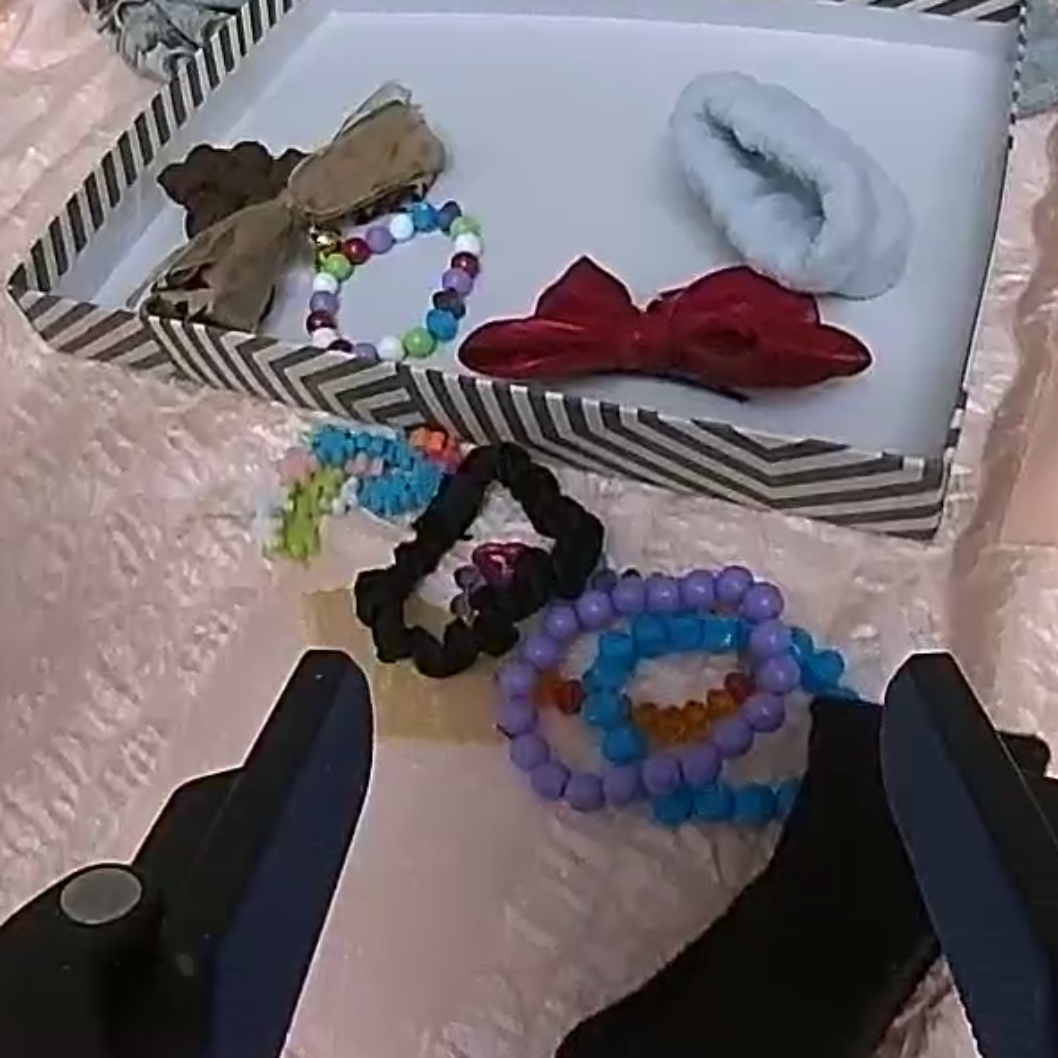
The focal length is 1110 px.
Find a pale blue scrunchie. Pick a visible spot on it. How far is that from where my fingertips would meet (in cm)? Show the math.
Where the fingertips would meet: at (619, 702), depth: about 12.9 cm
Pale blue scrunchie: at (790, 183), depth: about 32.3 cm
Forward = object depth - fingertip depth = 32.3 - 12.9 = 19.4 cm
Right of the fingertips: about 5.3 cm
Down from the fingertips: about -10.1 cm
Straight-line distance = sqrt(forward^2 + right^2 + down^2) = sqrt(19.4^2 + 5.3^2 + (-10.1)^2) = 22.5 cm
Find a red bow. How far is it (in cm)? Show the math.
Location: (665, 344)
Edge pixels: (498, 319), (854, 338)
Apparent size = sqrt((854 - 498)^2 + (338 - 319)^2) = 357 px
Real size: about 10.1 cm
Distance = focal length * real size / apparent size = 1110 * 10.1 / 357 = 31.4 cm
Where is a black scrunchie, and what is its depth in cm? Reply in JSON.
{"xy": [477, 563], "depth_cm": 28.0}
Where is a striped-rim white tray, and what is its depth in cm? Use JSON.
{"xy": [709, 460], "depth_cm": 28.1}
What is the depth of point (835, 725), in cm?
21.4
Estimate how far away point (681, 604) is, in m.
0.262
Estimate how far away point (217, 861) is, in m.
0.078
